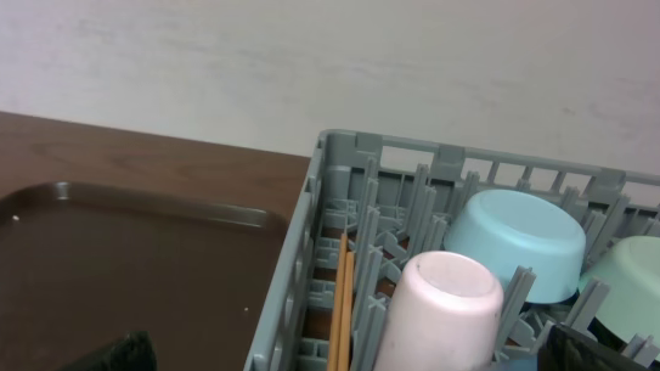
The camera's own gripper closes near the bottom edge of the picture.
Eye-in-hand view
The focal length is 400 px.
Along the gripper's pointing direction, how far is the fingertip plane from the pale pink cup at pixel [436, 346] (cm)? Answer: 9.1
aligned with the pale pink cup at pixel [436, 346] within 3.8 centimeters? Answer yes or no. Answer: no
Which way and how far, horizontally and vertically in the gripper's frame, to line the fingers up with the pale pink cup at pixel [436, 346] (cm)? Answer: right by 5.1 and down by 7.8
